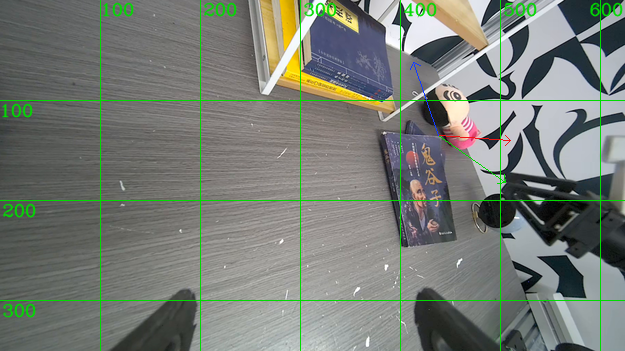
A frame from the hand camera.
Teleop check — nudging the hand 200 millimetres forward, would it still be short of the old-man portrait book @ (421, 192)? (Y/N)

Y

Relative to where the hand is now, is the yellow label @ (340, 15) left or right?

right

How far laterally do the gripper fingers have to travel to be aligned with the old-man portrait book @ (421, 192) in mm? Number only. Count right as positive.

240

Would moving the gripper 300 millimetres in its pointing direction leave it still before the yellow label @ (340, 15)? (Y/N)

Y

